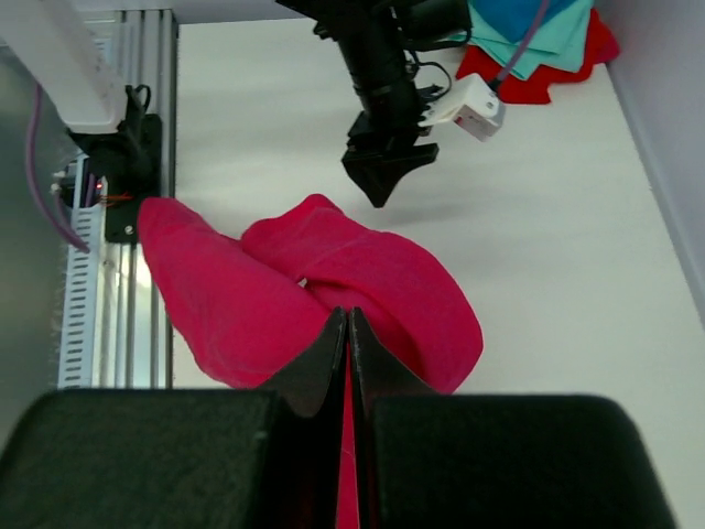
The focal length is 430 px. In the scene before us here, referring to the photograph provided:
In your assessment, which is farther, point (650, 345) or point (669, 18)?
point (669, 18)

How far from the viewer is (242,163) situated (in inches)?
24.50

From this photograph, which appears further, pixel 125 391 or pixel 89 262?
pixel 89 262

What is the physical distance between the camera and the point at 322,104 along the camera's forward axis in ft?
2.172

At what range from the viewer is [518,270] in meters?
0.587

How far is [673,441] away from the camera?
1.720 ft

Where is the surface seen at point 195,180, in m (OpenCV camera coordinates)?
(-0.225, -0.119, 0.611)

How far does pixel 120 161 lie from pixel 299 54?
34.0 cm

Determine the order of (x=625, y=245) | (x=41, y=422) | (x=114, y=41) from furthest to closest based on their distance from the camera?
(x=114, y=41)
(x=625, y=245)
(x=41, y=422)

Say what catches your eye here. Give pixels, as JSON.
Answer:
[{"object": "crimson cloth", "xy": [375, 277]}]

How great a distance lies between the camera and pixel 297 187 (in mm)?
613

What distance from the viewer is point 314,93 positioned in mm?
668

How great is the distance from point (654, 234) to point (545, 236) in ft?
0.539

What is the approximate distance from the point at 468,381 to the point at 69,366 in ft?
1.607

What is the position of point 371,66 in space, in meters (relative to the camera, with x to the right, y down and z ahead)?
(0.016, -0.176, 0.382)

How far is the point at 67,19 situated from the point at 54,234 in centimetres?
31.1

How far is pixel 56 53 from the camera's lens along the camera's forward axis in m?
0.375

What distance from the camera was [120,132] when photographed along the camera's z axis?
0.475 metres
